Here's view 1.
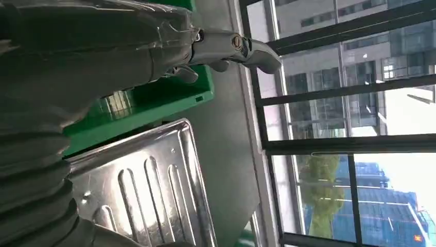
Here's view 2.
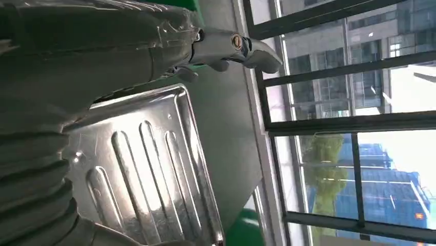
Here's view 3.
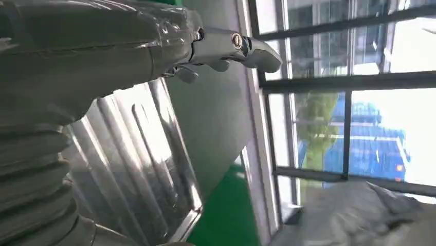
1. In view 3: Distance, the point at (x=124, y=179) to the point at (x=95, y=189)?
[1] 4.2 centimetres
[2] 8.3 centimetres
1
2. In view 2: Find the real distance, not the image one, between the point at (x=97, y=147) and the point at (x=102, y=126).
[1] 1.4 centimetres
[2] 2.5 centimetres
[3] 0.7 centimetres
2
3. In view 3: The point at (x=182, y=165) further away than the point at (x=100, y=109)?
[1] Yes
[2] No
1
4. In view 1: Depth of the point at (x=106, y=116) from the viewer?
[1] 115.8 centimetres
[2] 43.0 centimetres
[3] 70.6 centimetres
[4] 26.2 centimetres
4
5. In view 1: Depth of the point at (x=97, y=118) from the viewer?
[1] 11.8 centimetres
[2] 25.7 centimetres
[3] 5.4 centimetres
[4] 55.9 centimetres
2
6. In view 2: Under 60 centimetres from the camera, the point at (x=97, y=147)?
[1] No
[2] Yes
2
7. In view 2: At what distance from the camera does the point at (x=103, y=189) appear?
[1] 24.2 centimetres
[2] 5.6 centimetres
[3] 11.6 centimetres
1
